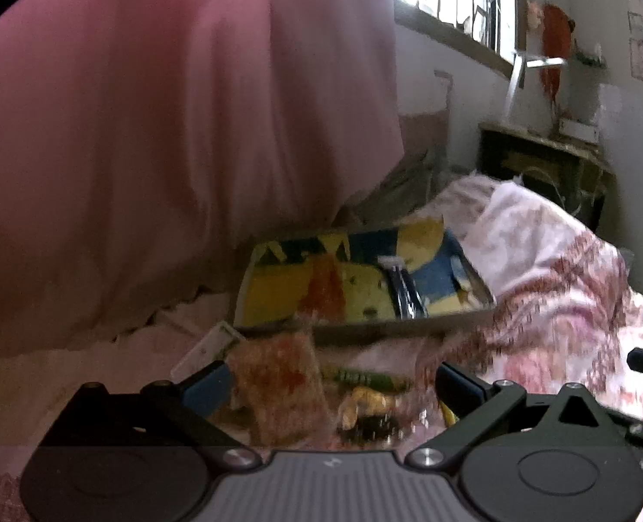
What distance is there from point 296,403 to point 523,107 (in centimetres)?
144.3

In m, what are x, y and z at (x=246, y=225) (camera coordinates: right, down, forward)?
(-0.130, -0.063, 0.549)

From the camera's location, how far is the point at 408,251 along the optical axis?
0.561m

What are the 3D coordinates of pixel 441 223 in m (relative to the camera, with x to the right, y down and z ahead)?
(0.219, -0.071, 0.559)

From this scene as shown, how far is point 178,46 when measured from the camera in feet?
1.064

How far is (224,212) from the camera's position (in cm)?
50.4

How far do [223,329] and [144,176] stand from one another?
26.2cm

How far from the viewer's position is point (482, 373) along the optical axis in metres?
0.350

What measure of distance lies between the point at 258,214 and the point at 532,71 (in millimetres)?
1394

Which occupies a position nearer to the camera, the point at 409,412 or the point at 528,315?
the point at 409,412

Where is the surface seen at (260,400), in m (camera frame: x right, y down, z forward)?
(-0.055, 0.122, 0.260)

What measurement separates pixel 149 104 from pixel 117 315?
311 mm

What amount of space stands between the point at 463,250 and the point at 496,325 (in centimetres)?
15.6

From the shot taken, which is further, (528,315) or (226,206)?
(226,206)

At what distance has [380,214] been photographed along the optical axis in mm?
687

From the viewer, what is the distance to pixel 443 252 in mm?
525

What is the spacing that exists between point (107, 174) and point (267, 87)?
0.884 ft

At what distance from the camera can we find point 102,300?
41.6 cm

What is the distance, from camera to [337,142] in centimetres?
50.1

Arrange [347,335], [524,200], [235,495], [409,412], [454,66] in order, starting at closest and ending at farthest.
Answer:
1. [235,495]
2. [409,412]
3. [347,335]
4. [524,200]
5. [454,66]

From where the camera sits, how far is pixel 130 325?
39.3cm

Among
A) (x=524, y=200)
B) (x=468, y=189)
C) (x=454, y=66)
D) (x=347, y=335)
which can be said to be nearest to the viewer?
(x=347, y=335)
